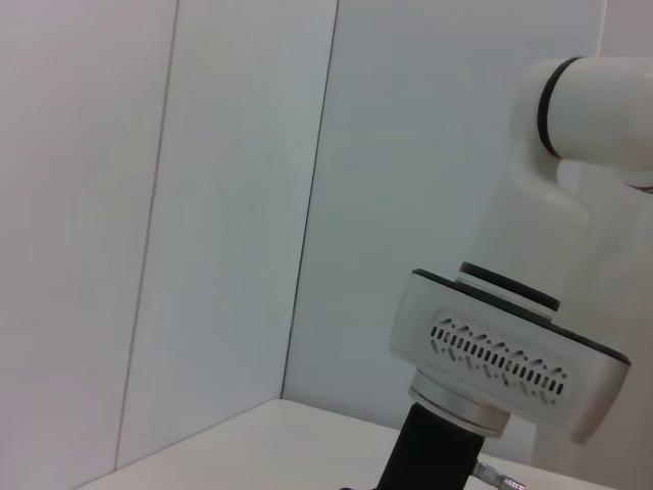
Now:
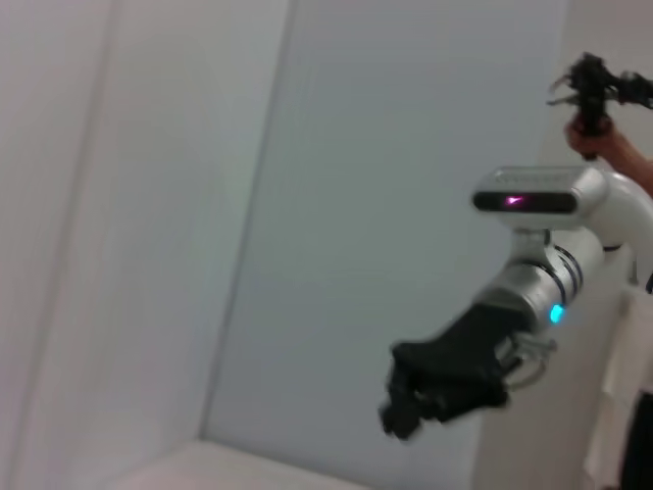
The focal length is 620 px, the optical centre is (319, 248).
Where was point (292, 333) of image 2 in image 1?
[356, 293]
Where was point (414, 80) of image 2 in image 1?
[465, 45]
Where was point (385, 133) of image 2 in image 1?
[438, 99]
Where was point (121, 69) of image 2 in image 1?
[189, 57]
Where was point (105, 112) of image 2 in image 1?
[177, 96]
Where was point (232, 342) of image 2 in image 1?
[301, 304]
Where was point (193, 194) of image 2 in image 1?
[258, 167]
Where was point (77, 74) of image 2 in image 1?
[151, 63]
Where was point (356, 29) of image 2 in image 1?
[407, 0]
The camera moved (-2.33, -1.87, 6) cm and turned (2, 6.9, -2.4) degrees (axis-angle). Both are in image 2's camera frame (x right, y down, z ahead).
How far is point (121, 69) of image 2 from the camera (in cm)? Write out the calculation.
Match in image 1: (189, 57)
Lens distortion: small
Corrected for the turn = (189, 57) rotated by (-2, -6.9, 2.4) degrees = (118, 68)
Shift in x = 118 - 121 = -3 px, too small to triangulate
Depth by eye ~ 59.2 cm
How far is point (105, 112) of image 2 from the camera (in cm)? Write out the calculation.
Match in image 1: (177, 96)
Lens distortion: small
Corrected for the turn = (177, 96) rotated by (-2, -6.9, 2.4) degrees = (104, 106)
Shift in y = 106 - 112 = -6 px, too small to triangulate
Depth by eye ~ 58.0 cm
